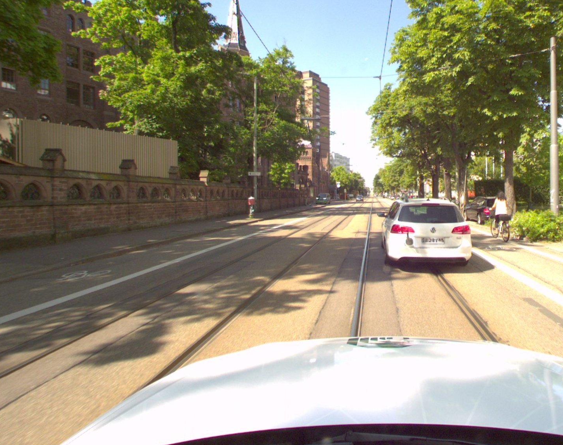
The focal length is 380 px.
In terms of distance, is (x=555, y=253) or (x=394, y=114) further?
(x=394, y=114)

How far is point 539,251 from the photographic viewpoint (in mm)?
8932

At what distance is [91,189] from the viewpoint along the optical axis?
15.3m

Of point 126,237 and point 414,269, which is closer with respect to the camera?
point 414,269

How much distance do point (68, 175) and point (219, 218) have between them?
35.0 ft

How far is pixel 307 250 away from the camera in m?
10.9

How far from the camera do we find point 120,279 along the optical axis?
8.13m

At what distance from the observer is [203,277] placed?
7695 mm

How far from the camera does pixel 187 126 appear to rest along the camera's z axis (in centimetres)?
2657

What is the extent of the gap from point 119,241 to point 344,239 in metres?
7.29

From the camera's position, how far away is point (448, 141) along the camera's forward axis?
24.7 metres

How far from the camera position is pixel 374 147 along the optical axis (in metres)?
46.0

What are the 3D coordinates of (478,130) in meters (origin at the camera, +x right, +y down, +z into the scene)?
(9.84, -4.48, 17.09)

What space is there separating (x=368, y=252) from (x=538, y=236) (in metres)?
6.77

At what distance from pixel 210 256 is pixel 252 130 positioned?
92.6 ft

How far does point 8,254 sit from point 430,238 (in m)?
10.5

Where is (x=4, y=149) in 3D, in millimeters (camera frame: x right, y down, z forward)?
(-10928, -3093, 18722)

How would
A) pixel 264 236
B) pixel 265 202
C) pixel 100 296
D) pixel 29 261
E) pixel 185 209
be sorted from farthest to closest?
1. pixel 265 202
2. pixel 185 209
3. pixel 264 236
4. pixel 29 261
5. pixel 100 296

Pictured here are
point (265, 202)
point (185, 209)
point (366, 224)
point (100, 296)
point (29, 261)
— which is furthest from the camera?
point (265, 202)

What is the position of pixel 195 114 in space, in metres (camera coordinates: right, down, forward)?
(-5.14, -6.89, 25.93)

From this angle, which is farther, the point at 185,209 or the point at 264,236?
the point at 185,209

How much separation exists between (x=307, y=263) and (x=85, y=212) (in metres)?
9.57

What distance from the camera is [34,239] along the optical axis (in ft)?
42.8
